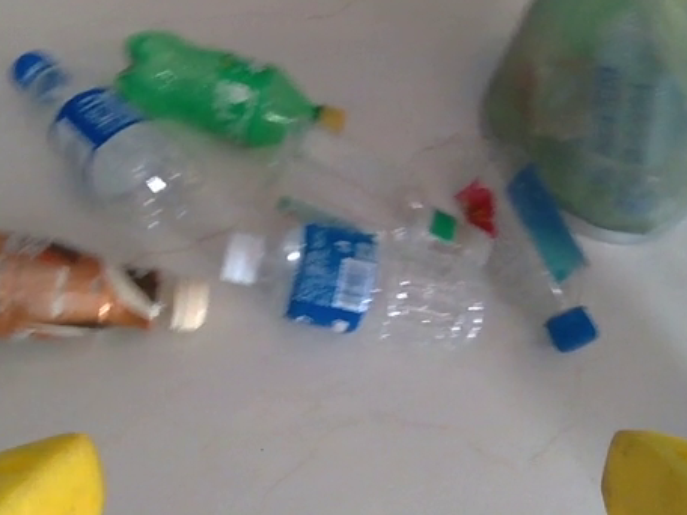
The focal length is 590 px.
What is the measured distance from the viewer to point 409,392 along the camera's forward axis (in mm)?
387

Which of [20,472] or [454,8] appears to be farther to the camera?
[454,8]

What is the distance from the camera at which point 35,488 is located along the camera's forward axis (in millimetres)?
76

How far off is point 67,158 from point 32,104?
8.2 cm

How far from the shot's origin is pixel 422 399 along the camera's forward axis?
0.387 m

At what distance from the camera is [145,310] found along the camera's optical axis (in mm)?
338

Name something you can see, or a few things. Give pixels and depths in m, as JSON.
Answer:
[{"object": "bin", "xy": [675, 77], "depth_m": 0.350}]

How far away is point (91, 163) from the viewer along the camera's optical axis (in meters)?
0.357

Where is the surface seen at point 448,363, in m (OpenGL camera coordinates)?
(0.071, -0.072, -0.404)

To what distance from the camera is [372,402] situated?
0.378 metres

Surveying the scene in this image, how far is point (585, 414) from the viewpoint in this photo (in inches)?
16.20

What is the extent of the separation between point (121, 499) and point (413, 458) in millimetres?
169

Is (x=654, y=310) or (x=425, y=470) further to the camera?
(x=654, y=310)

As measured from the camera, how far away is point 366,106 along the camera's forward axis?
505 millimetres

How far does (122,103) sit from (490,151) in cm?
30.0

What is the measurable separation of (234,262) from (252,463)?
0.117m

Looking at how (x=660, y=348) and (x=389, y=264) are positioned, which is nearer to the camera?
(x=389, y=264)

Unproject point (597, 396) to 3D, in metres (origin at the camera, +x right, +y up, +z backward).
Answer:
(0.180, -0.099, -0.421)
